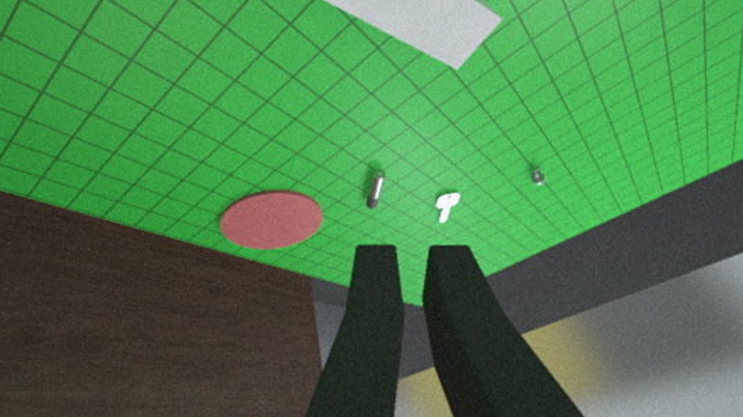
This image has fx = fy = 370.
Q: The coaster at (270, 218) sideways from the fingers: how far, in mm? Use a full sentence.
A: Measured sideways from the fingers, the position of the coaster at (270, 218) is 85 mm to the left.
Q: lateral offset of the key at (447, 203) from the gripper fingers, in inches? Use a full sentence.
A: The side-to-side move that centers the gripper on the key at (447, 203) is 3.1 in to the right.
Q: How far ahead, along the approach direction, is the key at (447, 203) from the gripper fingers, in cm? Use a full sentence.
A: For the fingertips to be even with the key at (447, 203), the arm must advance 23.1 cm.
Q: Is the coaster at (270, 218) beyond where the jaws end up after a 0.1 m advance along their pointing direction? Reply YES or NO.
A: YES
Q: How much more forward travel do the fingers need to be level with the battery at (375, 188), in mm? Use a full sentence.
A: The remaining forward travel before the fingers are even with the battery at (375, 188) is 193 mm.
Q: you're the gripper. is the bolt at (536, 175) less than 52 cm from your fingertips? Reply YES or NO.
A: YES
